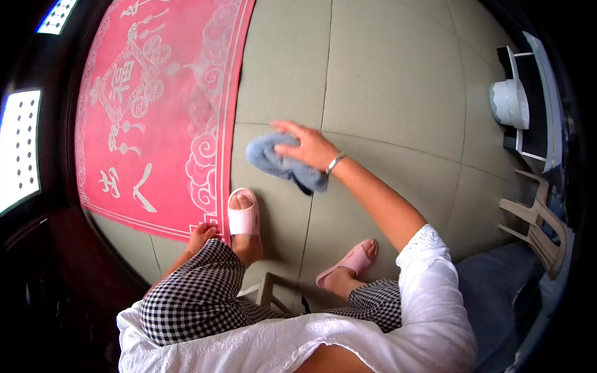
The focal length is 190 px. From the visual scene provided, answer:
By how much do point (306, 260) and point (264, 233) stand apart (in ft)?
0.575

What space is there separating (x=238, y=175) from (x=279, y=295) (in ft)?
1.518

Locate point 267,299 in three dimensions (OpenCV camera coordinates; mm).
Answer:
(-74, 375, 538)

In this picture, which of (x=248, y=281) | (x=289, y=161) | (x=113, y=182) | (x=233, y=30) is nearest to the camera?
(x=289, y=161)

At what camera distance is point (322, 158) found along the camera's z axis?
339 millimetres

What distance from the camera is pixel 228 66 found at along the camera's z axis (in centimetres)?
46.4

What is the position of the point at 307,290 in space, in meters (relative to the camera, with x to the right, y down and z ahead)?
(0.067, 0.408, 0.649)

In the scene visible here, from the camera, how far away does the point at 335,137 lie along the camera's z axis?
521 mm

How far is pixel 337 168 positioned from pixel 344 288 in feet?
1.327

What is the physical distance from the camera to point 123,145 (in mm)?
508

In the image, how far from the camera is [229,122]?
0.508 metres

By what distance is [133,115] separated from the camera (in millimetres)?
489

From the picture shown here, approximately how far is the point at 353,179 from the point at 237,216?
0.342 meters

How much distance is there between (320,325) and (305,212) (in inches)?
15.09

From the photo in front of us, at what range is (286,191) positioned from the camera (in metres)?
0.563

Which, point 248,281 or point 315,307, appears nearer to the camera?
point 315,307

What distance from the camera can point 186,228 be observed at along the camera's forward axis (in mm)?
581

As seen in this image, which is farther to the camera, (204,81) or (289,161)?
(204,81)

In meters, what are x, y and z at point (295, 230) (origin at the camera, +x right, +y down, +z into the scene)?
(0.017, 0.147, 0.591)

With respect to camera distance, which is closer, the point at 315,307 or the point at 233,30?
the point at 233,30

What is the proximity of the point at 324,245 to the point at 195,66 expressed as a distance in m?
0.713

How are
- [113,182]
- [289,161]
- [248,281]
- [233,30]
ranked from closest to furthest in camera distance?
[289,161], [233,30], [113,182], [248,281]

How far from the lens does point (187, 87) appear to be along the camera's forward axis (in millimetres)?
477
